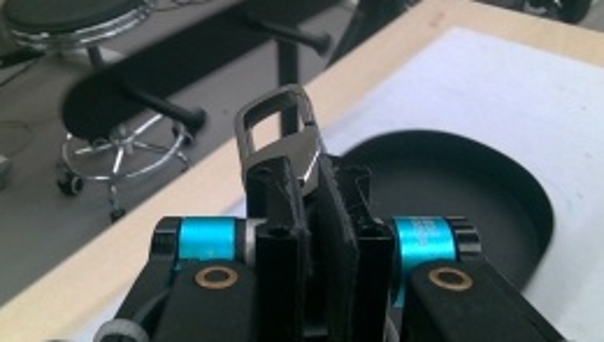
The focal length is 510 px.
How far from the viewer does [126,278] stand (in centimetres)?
34.8

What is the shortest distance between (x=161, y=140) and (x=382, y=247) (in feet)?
4.844

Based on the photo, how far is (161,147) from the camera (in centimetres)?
145.7

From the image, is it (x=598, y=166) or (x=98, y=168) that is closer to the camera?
(x=598, y=166)

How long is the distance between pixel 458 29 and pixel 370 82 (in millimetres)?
147

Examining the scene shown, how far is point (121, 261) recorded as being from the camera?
0.362 metres

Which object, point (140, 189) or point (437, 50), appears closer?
point (437, 50)

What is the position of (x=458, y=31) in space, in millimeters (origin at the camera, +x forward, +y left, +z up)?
(598, -177, 158)

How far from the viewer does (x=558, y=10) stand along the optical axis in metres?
2.003

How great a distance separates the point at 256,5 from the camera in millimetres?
223

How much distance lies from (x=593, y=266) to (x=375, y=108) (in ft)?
0.737

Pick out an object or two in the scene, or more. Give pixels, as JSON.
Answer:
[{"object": "metal clip", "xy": [279, 131]}]

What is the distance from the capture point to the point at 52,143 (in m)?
1.475

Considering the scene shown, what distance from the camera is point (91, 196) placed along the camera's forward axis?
51.46 inches

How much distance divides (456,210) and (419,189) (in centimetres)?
3.3

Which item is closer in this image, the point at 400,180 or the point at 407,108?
the point at 400,180

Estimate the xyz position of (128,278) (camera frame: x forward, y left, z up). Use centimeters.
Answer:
(34.7, 12.3, -7.6)

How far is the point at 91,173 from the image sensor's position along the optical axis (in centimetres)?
136.7
